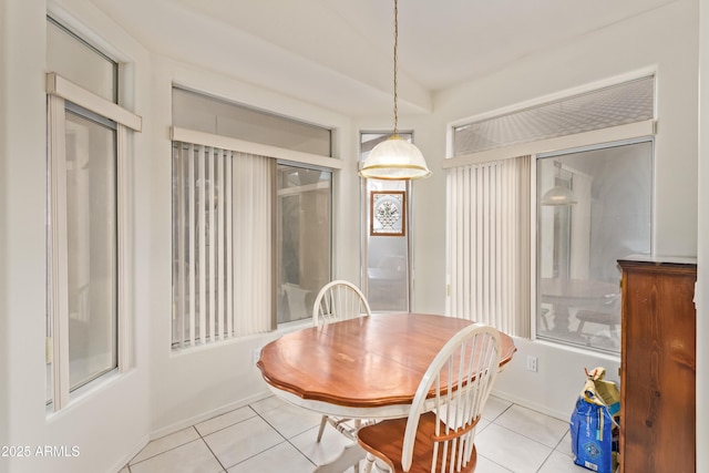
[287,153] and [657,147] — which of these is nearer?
[657,147]

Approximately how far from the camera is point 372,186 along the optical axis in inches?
139

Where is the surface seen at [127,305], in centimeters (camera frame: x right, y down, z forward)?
(-143, 43, 218)

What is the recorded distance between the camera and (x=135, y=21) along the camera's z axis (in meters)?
1.97

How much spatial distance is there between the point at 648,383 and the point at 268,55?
290cm

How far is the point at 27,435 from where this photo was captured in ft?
4.94

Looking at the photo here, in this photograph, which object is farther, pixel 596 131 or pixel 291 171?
pixel 291 171

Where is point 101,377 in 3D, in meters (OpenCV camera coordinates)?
(-1.47, 0.82, 2.02)

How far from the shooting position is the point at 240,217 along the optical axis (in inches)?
110

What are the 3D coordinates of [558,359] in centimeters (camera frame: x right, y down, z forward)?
(153, 92, 259)

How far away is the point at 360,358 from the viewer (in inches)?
69.1

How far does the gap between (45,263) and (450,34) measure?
9.41 ft

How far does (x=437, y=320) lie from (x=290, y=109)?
215 centimetres

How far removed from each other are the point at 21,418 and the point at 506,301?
122 inches

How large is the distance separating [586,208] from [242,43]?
2677mm

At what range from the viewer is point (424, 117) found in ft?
11.3

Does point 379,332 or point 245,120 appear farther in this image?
point 245,120

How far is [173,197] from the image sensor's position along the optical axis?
2.48m

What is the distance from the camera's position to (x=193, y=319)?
256 cm

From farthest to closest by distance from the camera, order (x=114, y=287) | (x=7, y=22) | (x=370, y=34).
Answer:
(x=370, y=34) > (x=114, y=287) > (x=7, y=22)

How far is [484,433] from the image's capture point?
2420 mm

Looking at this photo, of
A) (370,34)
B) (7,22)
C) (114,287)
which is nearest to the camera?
(7,22)

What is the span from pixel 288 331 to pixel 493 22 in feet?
9.46
